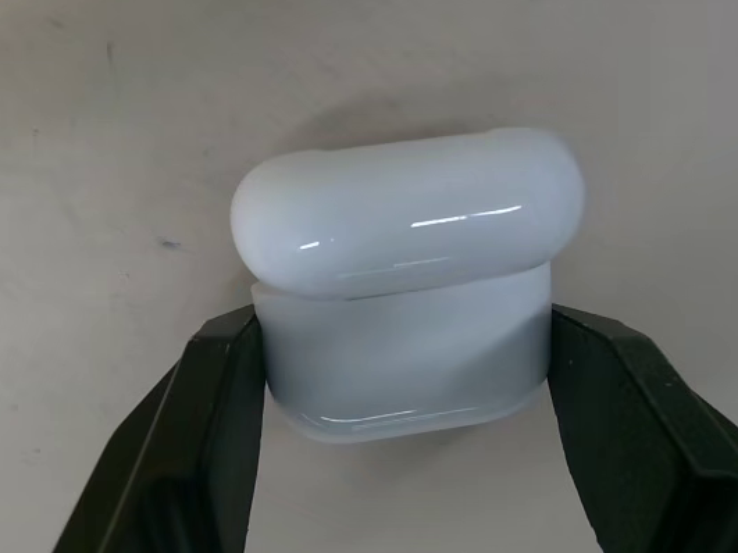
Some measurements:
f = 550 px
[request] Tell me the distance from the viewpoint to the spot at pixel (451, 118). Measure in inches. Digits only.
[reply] 3.6
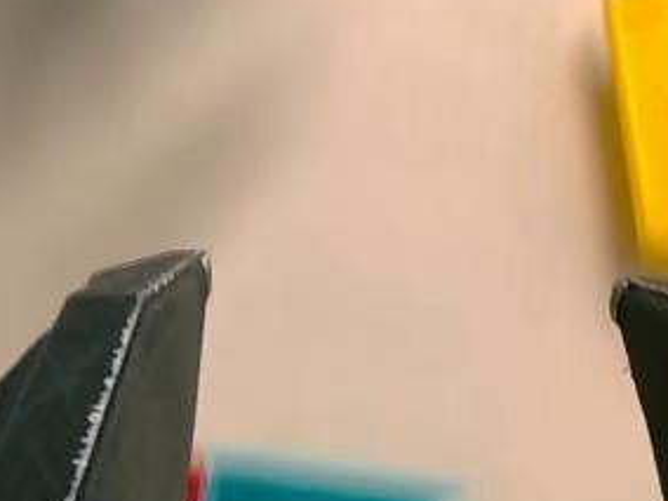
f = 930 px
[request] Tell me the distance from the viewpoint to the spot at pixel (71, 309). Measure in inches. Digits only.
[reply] 3.0
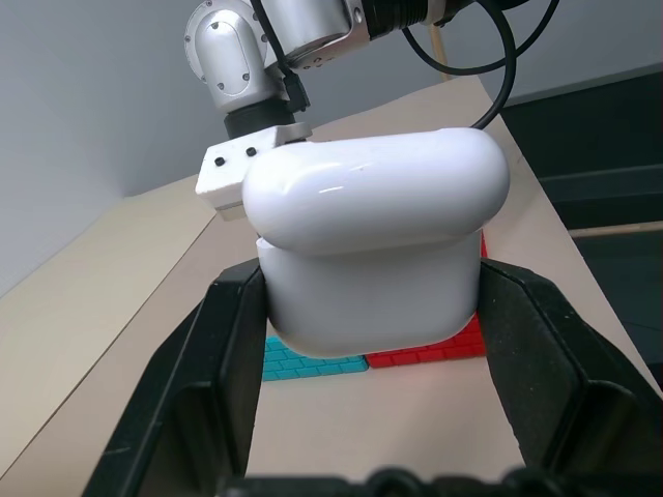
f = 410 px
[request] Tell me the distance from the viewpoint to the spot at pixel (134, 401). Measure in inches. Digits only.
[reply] 2.4
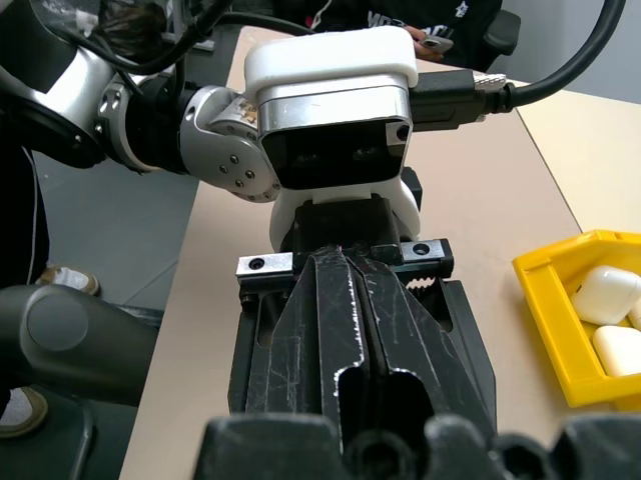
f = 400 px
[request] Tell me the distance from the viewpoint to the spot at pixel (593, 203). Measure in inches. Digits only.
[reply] 17.1
